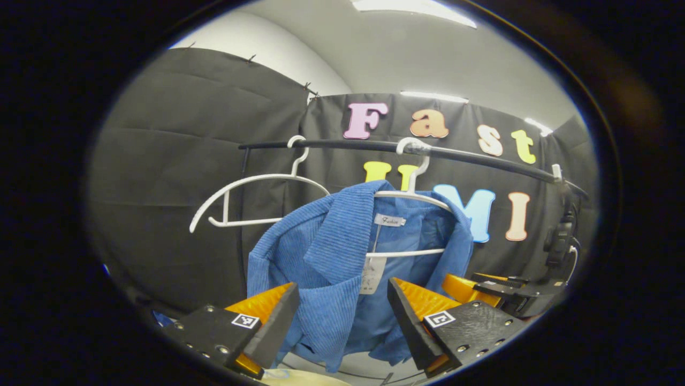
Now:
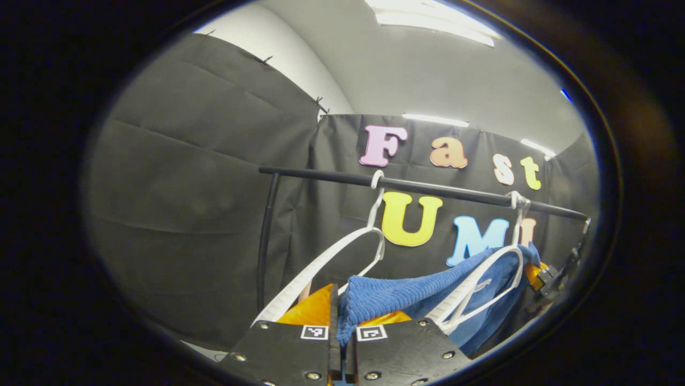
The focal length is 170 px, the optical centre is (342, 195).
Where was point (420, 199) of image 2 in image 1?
[399, 168]
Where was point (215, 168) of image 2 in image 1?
[216, 152]
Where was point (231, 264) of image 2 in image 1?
[232, 231]
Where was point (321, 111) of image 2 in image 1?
[310, 95]
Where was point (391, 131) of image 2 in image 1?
[372, 106]
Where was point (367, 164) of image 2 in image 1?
[350, 137]
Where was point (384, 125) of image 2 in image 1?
[366, 102]
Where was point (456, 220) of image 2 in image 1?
[436, 187]
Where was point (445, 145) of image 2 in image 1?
[426, 116]
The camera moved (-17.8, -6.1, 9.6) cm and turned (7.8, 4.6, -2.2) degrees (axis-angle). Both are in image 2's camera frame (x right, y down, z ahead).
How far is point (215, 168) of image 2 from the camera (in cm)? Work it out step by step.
Match in image 1: (216, 152)
Lens distortion: too large to triangulate
Depth: about 59.9 cm
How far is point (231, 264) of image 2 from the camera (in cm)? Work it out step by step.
Match in image 1: (232, 231)
Lens distortion: too large to triangulate
Depth: about 63.6 cm
